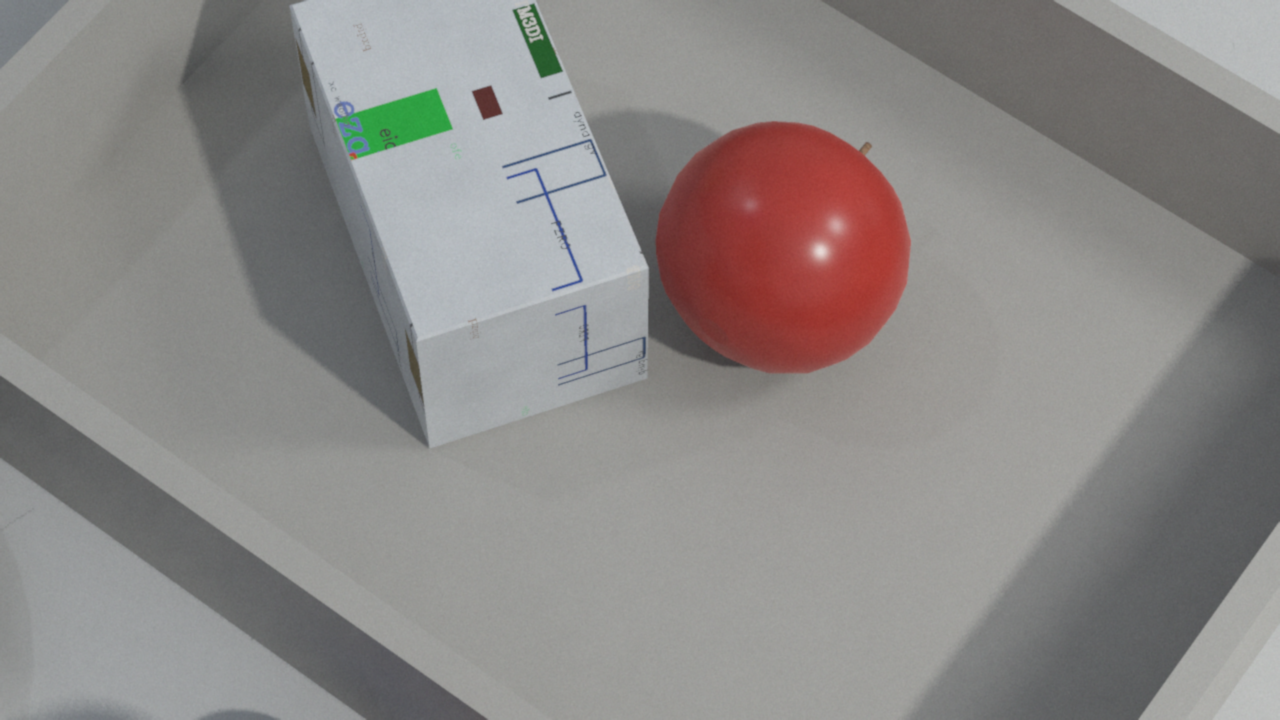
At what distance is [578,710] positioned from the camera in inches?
37.21

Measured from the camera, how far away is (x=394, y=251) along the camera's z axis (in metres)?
0.937

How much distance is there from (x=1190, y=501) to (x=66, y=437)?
34.0cm

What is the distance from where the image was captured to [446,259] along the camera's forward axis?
3.069 ft

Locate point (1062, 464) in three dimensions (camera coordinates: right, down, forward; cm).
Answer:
(13.0, 3.2, 98.4)

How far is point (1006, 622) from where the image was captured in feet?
3.146

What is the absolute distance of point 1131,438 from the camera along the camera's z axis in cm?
98.8

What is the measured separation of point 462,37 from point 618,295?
3.82 inches

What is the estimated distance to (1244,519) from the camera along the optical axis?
38.39 inches

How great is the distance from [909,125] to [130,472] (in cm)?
29.0

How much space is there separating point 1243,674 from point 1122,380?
0.337 ft

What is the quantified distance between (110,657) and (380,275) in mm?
140

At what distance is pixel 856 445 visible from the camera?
0.987 metres

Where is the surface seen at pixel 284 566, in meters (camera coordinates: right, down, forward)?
(-0.099, 0.058, 0.888)

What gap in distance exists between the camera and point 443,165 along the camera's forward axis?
3.119 ft

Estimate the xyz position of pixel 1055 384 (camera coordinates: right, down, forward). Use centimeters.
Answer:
(13.0, 0.8, 99.7)

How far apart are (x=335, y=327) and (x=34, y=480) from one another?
0.105 metres

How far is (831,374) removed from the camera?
998mm
